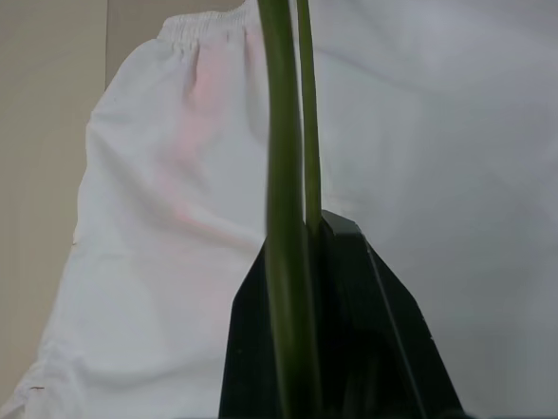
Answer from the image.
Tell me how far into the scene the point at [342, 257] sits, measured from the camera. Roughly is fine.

7 cm.

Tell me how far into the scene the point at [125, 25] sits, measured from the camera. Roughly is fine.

38 cm.

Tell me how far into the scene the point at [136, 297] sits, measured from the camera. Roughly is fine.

24 cm.

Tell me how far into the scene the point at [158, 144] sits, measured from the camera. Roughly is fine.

26 cm.

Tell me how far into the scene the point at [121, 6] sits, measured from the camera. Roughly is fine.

39 cm.

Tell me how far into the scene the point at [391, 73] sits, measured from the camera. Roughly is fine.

20 cm.

